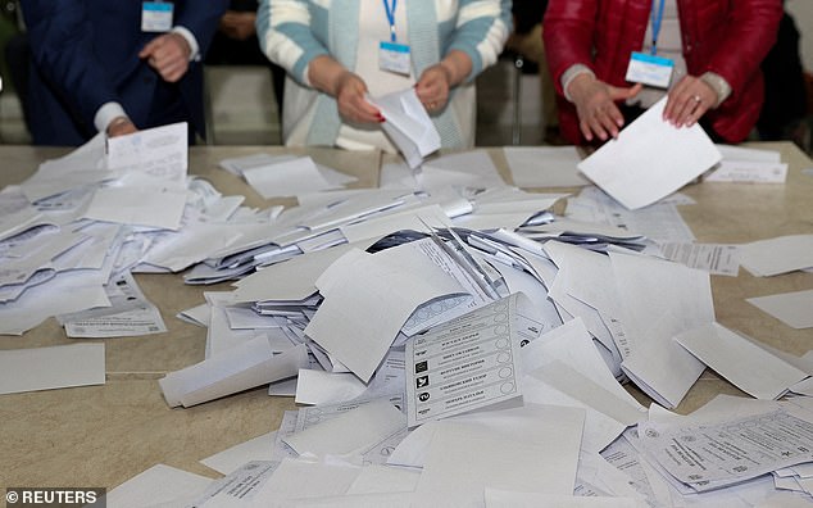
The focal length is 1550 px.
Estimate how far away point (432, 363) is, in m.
1.603
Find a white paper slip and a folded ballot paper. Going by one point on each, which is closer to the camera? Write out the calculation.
White paper slip: at (505, 453), depth ≈ 150.9 cm
Folded ballot paper: at (650, 159), depth ≈ 213.1 cm
Depths: 150.9 < 213.1
Closer: white paper slip
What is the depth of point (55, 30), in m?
2.326
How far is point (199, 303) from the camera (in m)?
1.834
